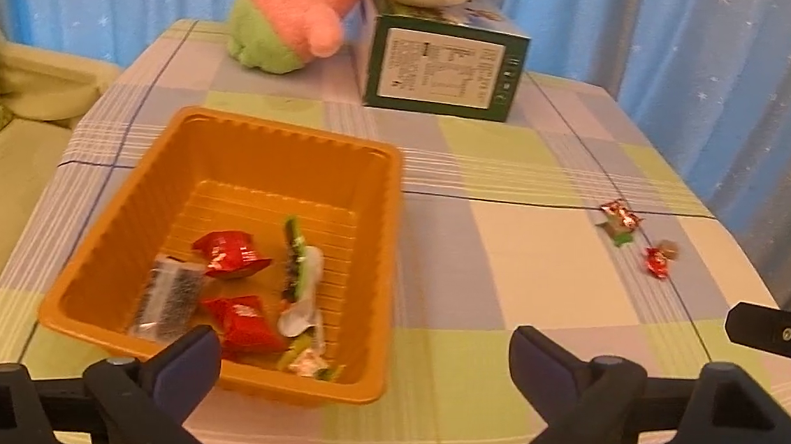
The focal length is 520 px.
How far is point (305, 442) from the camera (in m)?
0.307
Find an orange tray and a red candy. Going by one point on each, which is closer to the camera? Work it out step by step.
Orange tray: at (214, 172), depth ≈ 48.7 cm
Red candy: at (230, 251), depth ≈ 37.8 cm
Depths: 37.8 < 48.7
Closer: red candy
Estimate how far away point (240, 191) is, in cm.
48.9
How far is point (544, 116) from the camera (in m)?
0.747
